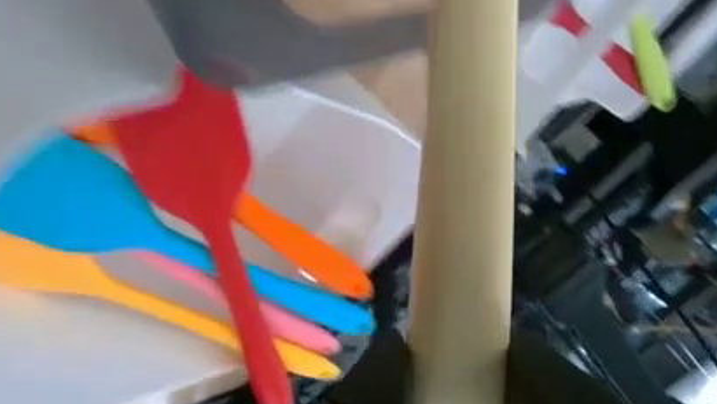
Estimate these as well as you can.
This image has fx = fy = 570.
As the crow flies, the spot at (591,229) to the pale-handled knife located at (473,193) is 88.4 centimeters.
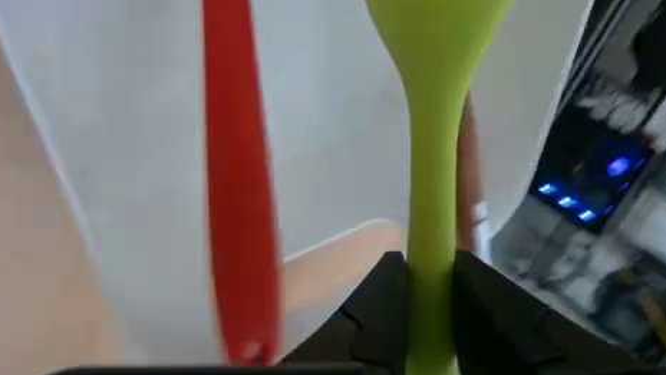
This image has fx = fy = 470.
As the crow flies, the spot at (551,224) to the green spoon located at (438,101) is 278.9 centimeters.
